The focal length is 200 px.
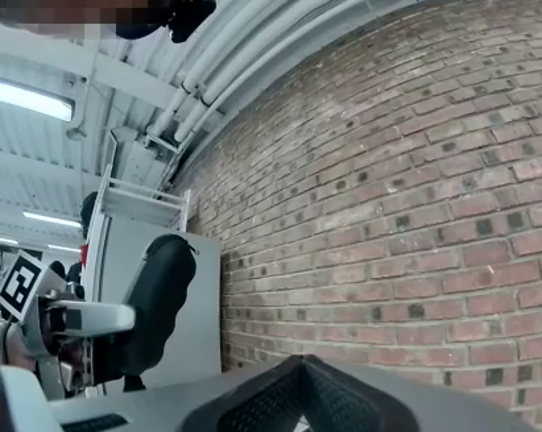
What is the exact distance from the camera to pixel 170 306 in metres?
0.200

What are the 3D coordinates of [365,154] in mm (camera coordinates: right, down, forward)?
(301, -211, 611)

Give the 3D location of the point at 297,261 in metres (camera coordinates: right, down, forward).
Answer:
(0.092, 0.159, 0.686)

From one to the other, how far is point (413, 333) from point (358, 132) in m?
0.662

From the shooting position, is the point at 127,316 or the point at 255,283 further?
the point at 255,283

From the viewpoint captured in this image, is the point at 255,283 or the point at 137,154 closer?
the point at 255,283

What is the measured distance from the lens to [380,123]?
60.5cm

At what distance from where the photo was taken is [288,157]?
89.6cm

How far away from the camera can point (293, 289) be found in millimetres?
662

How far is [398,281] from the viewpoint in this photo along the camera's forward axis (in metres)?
0.421

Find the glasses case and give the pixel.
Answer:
[160,299]

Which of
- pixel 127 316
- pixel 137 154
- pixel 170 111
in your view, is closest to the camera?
pixel 127 316

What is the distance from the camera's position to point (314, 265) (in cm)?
62.9

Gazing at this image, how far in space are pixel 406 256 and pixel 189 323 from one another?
32.69 inches

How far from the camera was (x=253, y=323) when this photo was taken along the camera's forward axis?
760mm

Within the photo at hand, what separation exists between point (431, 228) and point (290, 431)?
1.721 feet

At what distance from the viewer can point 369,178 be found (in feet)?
1.890

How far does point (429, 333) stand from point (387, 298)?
0.140m
